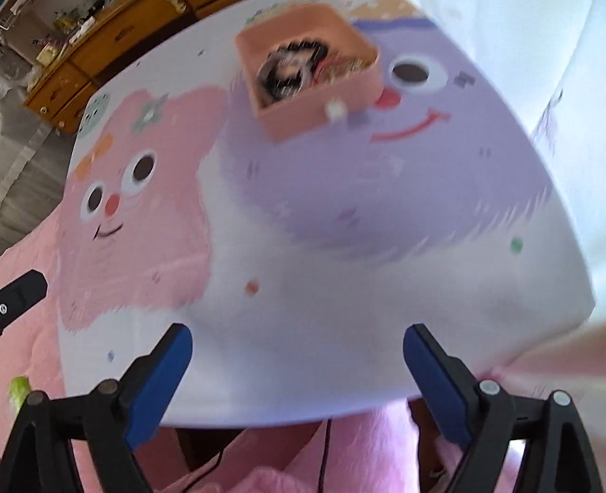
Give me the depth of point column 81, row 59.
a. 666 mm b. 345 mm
a. 666 mm
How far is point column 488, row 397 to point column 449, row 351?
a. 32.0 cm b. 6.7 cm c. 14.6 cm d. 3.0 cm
c. 14.6 cm
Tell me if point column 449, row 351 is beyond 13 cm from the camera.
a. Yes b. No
a. Yes
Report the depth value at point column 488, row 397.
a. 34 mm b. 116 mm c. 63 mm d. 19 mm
c. 63 mm
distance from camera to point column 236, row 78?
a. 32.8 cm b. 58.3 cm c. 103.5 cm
a. 32.8 cm
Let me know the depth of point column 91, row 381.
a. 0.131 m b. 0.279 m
b. 0.279 m
